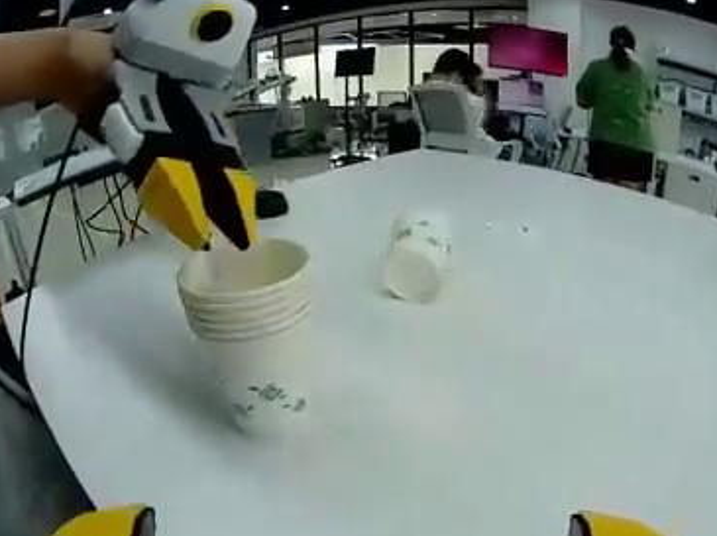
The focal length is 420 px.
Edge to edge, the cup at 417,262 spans 6.1 cm.
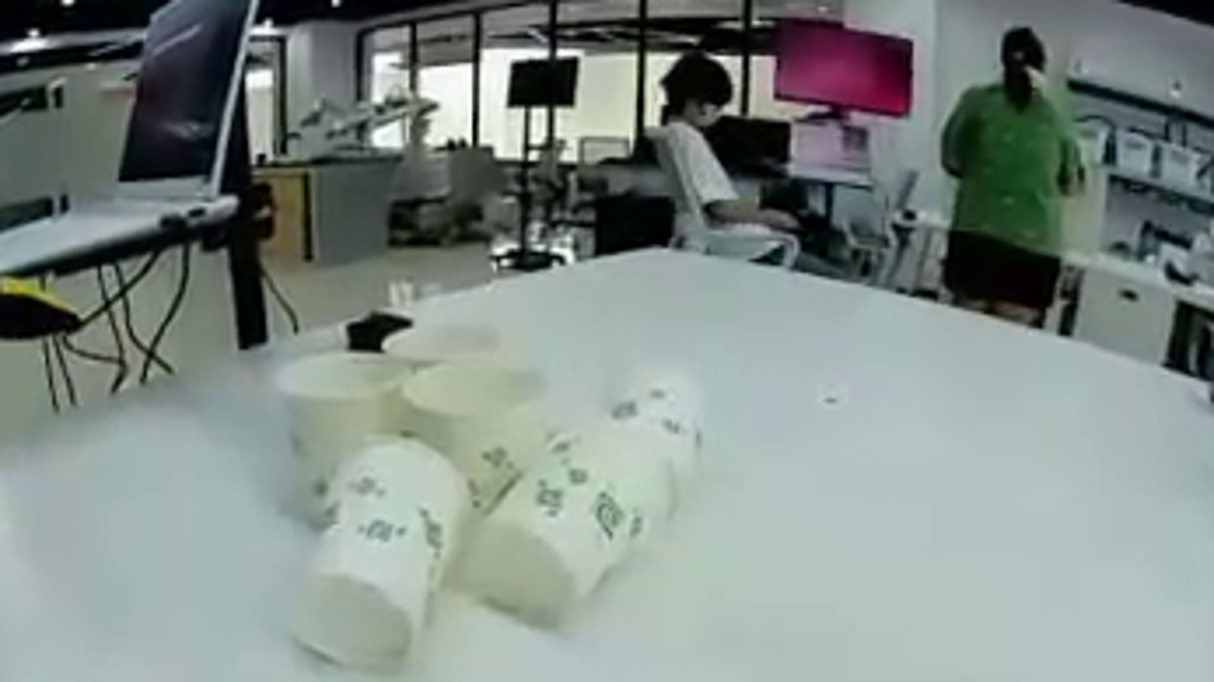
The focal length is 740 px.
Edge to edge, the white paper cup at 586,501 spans 5.3 cm.
